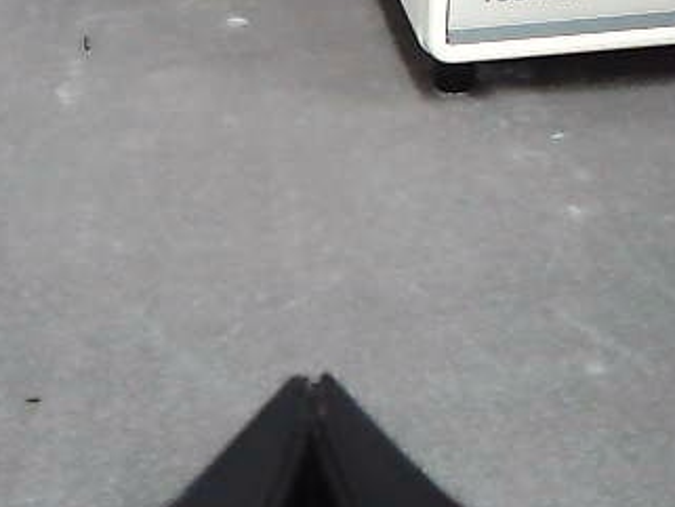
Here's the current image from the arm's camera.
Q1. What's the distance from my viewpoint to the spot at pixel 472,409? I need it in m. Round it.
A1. 0.28 metres

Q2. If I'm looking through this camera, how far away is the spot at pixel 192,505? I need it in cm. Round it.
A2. 9 centimetres

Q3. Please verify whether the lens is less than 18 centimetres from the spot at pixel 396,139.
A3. no

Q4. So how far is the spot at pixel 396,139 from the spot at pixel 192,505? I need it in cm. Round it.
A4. 31 centimetres

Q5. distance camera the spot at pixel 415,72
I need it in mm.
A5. 434 millimetres

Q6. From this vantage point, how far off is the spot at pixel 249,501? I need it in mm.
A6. 95 millimetres

